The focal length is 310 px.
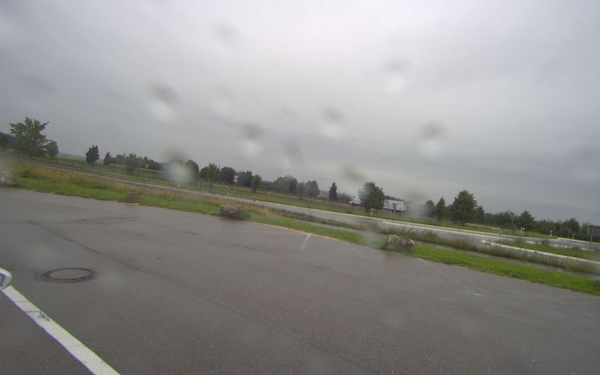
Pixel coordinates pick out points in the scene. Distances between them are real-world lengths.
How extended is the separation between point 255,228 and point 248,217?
2215 millimetres

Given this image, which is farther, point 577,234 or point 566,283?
point 577,234

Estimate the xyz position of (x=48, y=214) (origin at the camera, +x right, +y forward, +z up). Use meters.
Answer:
(-6.99, 8.54, -0.48)

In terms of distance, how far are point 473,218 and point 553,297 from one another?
4670 cm

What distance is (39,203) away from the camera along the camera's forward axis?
9.86 meters

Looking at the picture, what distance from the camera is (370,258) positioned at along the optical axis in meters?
7.86

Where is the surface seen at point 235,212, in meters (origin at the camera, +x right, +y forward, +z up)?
(-2.64, 12.35, -0.66)

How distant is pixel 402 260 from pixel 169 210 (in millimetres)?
9231

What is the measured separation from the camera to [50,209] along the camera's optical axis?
922 centimetres

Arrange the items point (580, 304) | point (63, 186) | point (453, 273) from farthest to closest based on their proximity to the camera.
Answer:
point (63, 186)
point (453, 273)
point (580, 304)

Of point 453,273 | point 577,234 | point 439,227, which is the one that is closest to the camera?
point 453,273

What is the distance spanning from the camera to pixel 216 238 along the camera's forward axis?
8.14m

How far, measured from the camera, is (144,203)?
44.1ft

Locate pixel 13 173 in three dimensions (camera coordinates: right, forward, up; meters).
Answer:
(-13.82, 14.79, 1.01)

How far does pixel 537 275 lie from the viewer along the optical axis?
8.22 meters

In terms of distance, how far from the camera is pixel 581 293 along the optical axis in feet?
23.2

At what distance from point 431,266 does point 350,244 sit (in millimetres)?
2577

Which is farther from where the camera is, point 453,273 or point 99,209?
point 99,209

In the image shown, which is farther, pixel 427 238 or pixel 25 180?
pixel 427 238

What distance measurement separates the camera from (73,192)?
1330cm

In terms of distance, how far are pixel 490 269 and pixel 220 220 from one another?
28.9 ft

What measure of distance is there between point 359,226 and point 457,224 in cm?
2562

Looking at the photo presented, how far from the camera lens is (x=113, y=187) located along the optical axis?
16.2 metres
